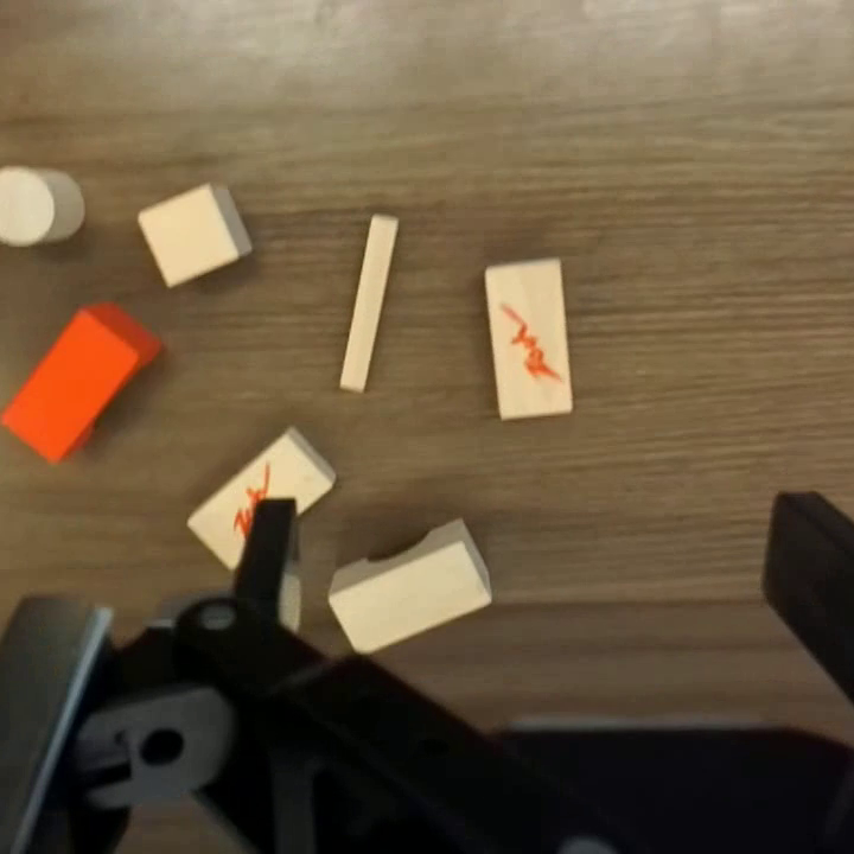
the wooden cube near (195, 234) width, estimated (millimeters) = 36
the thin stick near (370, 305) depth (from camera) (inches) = 13
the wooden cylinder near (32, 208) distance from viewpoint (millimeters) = 313
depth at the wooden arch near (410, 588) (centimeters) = 35
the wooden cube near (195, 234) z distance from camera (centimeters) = 32
